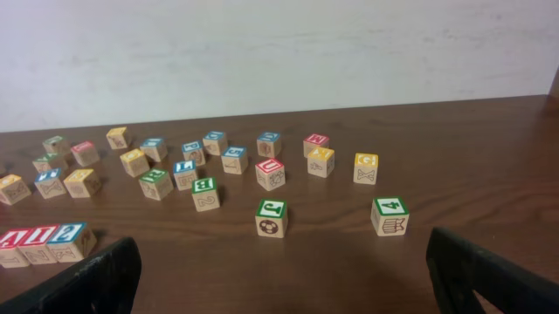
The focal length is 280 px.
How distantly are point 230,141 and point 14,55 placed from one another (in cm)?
47.6

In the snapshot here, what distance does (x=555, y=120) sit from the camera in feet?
1.624

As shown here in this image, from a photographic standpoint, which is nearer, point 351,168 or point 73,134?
point 351,168

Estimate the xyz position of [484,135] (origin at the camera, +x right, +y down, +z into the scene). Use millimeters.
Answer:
(348, -34, 470)

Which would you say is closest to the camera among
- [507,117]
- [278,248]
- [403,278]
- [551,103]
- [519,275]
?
[519,275]

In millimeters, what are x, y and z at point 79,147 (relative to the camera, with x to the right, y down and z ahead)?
(-338, -13, 481)

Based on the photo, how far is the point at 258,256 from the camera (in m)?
0.298

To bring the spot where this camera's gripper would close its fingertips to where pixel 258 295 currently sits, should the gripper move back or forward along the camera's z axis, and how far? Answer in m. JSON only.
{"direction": "forward", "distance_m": 0.166}

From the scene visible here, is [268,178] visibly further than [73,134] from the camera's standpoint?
No

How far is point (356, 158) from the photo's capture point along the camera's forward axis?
388 millimetres

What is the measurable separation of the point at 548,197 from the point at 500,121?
218mm

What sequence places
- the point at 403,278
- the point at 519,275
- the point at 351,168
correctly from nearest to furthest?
the point at 519,275
the point at 403,278
the point at 351,168

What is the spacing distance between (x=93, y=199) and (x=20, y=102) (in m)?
0.405

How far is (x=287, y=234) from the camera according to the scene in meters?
0.322

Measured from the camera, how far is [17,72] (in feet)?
1.908

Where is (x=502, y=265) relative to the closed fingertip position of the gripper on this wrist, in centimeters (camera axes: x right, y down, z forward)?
(5.5, -0.8, -2.7)

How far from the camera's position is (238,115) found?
24.60 inches

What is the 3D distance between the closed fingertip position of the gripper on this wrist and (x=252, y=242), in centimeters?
23.1

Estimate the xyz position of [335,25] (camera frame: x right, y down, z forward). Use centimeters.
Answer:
(11.2, -24.5, 53.2)

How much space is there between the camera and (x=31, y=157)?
1.755 ft

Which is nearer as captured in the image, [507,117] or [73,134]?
[507,117]

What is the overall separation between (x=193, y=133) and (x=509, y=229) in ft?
1.673

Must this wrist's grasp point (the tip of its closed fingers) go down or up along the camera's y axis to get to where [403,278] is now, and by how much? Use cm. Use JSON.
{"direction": "down", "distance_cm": 8.0}

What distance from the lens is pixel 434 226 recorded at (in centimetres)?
31.3

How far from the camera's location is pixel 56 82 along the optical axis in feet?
1.937

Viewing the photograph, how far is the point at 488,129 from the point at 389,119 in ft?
0.534

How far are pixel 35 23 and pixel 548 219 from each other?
33.54 inches
